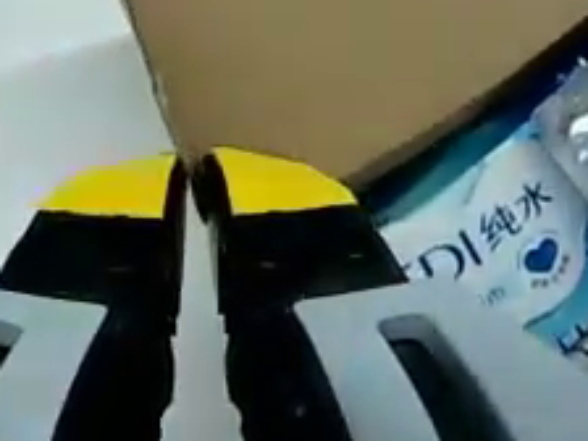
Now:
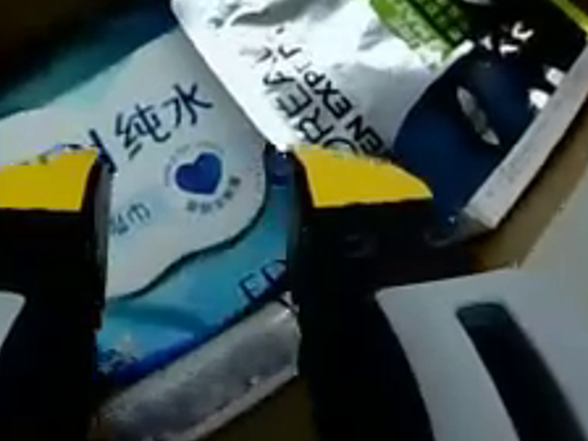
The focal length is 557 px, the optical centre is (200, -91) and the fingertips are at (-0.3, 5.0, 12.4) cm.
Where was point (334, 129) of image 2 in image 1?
out of view
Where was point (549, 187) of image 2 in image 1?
out of view
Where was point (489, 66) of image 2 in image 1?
out of view
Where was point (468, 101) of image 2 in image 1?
out of view
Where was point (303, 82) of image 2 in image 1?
out of view
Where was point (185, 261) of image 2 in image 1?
[527, 327]
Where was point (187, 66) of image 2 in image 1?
[532, 168]
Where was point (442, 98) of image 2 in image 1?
out of view
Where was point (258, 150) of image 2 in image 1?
[582, 231]
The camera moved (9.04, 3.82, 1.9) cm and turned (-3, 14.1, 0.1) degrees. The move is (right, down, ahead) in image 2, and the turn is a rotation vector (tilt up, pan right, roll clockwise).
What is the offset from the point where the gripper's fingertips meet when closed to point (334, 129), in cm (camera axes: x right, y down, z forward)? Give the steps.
In image 1: out of view, so can't triangulate
Estimated depth ≈ 16.4 cm
Right of the camera ≈ 4.3 cm
Down from the camera ≈ 7.0 cm
Offset = (right, down, depth) - fingertips = (4.3, 7.0, 16.4) - (-0.3, 5.0, 12.4) = (4.6, 2.0, 4.0) cm
Is that point where the fingertips would close? no
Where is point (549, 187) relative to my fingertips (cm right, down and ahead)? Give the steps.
In image 1: out of view, so can't triangulate
Estimated depth ≈ 14.7 cm
Right of the camera ≈ 12.1 cm
Down from the camera ≈ 9.7 cm
Offset = (right, down, depth) - fingertips = (12.1, 9.7, 14.7) - (-0.3, 5.0, 12.4) = (12.4, 4.7, 2.3) cm
Is that point where the fingertips would close? no
